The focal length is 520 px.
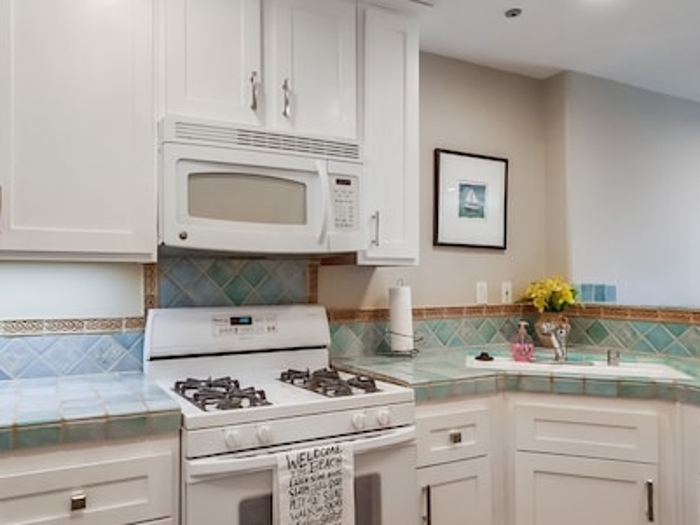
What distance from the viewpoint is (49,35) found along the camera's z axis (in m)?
1.47

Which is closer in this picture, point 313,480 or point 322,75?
point 313,480

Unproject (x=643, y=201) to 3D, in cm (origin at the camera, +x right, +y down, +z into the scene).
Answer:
(169, -35, 324)

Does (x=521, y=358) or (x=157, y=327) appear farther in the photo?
(x=521, y=358)

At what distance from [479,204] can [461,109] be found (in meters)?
0.51

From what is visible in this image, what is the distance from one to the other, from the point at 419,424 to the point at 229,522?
0.73 m

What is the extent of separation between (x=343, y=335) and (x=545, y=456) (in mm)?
916

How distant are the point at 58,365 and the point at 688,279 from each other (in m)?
3.60

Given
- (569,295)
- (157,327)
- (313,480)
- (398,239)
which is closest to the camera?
(313,480)

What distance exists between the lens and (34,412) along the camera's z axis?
4.05ft

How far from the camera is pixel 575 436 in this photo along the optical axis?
6.27 feet

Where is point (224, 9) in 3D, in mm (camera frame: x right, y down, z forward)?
(-439, -868, 1764)

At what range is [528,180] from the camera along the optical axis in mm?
3025

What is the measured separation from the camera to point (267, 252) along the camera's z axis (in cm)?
175

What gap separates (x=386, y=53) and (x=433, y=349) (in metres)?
1.37

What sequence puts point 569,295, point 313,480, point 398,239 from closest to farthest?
point 313,480, point 398,239, point 569,295

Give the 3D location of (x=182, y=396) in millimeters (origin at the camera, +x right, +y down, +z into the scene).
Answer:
(-519, 414, 1529)

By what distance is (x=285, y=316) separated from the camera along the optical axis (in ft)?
6.67

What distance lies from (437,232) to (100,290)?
1.62m

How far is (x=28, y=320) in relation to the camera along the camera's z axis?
165 centimetres

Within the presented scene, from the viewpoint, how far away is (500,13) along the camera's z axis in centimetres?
236

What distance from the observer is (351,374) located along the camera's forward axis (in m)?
1.99
